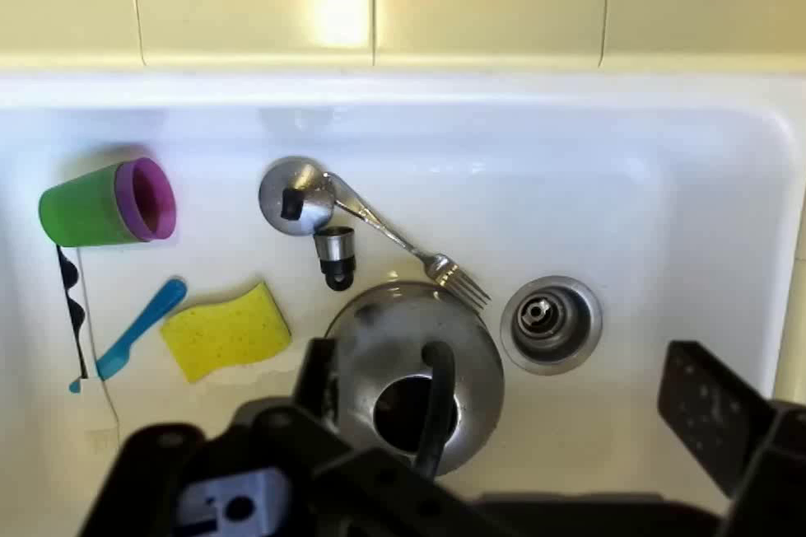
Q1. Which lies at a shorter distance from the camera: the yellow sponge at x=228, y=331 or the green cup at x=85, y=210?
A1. The green cup.

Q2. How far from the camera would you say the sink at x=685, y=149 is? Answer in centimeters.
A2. Approximately 56.1 cm.

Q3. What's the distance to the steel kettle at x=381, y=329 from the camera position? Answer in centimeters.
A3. Approximately 56.2 cm.

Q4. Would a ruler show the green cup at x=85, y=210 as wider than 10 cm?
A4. No.

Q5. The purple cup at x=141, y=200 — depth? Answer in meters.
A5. Approximately 0.554 m.

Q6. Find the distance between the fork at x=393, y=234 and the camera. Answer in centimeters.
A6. Approximately 60.7 cm.

